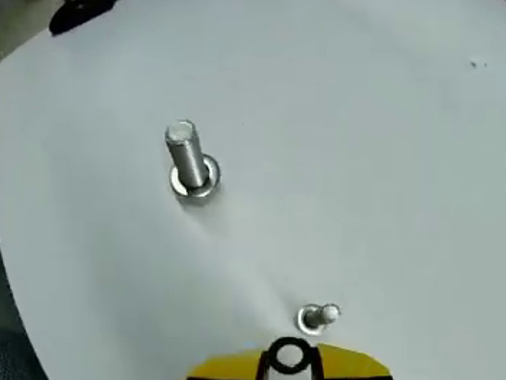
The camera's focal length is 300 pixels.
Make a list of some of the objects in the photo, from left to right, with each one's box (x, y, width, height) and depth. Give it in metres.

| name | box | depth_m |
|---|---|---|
| silver metal bolt | [165, 120, 56, 82] | 0.192 |
| silver metal washer | [171, 155, 50, 50] | 0.204 |

